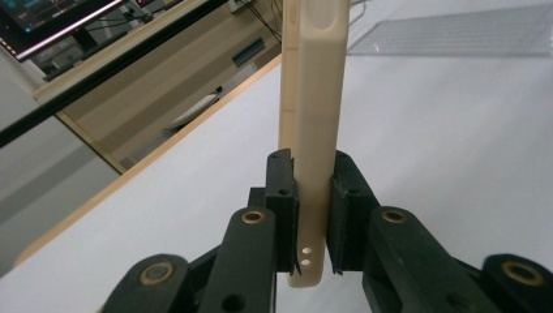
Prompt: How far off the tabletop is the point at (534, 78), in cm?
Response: Its height is 0.0 cm.

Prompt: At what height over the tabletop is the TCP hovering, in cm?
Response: The drop is 9.2 cm.

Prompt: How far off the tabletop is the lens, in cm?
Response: It's 16.6 cm up.

